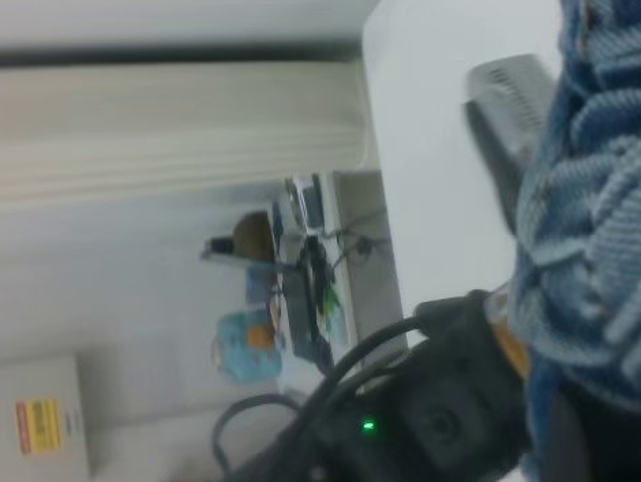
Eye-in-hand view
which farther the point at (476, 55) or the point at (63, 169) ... point at (63, 169)
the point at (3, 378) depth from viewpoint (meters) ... 3.4
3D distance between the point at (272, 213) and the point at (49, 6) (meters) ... 2.1
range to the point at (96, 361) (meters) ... 3.5
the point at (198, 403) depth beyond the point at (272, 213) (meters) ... 0.6
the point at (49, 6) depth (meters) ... 0.9
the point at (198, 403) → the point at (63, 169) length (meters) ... 2.7
